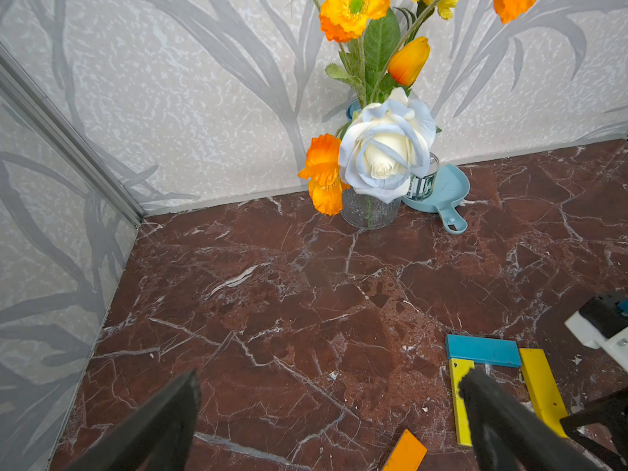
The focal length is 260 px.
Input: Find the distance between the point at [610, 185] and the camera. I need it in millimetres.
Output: I'd estimate 491 millimetres.
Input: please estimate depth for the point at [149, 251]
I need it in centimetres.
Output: The depth is 54.7 centimetres.
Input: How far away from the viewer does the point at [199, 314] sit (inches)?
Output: The depth is 17.8 inches.
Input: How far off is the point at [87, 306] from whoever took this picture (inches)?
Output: I'd estimate 19.8 inches.
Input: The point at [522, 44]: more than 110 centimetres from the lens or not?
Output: No
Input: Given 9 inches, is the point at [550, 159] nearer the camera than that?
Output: No
